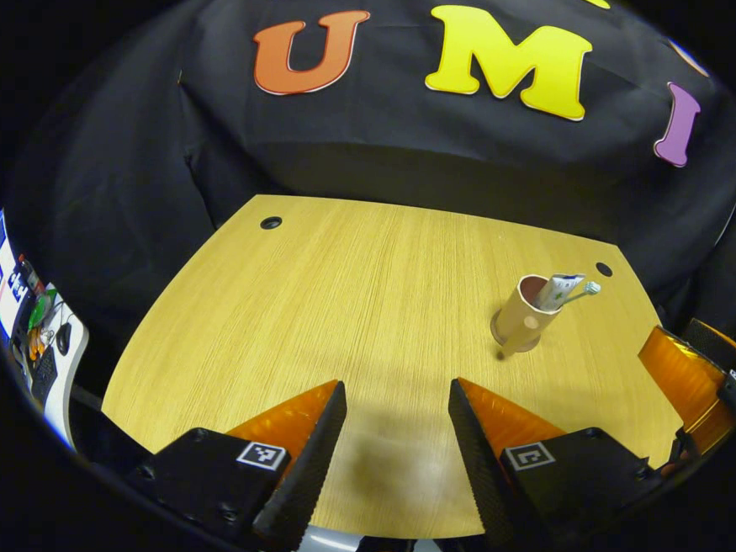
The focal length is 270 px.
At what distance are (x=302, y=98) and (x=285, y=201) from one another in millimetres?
316

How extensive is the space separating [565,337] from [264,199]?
79.1cm

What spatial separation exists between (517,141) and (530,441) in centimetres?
61.6

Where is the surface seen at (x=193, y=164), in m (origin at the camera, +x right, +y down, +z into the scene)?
(-0.559, -0.381, 0.625)

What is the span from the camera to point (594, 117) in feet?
1.049

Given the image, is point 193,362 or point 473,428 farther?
point 193,362

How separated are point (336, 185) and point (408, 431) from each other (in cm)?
61.5

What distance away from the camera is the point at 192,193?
68.6 cm

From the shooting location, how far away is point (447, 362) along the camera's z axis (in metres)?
0.333

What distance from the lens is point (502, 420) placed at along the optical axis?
9.3 centimetres

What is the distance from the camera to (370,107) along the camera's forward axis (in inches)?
18.97

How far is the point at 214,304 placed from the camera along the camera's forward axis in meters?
0.414

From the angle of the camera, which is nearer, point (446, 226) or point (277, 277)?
point (277, 277)

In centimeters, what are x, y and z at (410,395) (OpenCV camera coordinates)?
(4.9, 17.0, 29.9)

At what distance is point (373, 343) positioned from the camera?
360mm

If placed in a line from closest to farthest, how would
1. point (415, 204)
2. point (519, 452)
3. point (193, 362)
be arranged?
point (519, 452) < point (193, 362) < point (415, 204)

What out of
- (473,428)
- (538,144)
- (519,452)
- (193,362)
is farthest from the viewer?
(538,144)

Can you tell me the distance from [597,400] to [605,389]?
0.097 ft

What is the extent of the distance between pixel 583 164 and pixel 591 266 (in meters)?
0.281

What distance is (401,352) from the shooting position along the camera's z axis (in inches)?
13.72

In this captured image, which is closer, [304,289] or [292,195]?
[304,289]

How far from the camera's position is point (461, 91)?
405 mm

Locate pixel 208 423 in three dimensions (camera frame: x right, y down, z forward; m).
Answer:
(-0.226, 0.222, 0.258)
